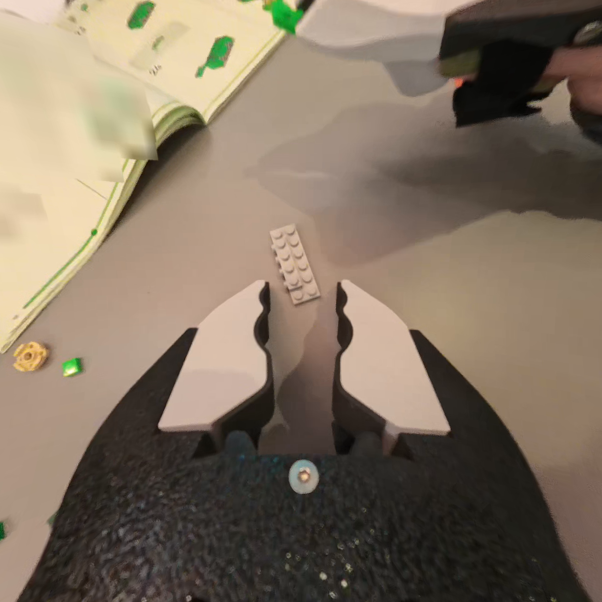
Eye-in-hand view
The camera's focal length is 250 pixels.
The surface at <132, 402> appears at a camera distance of 0.067 metres.
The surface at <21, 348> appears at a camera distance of 0.142 metres.
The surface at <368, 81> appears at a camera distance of 0.184 metres.
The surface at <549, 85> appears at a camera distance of 0.112 metres.
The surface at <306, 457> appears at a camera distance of 0.053 metres.
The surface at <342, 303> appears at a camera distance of 0.116 metres.
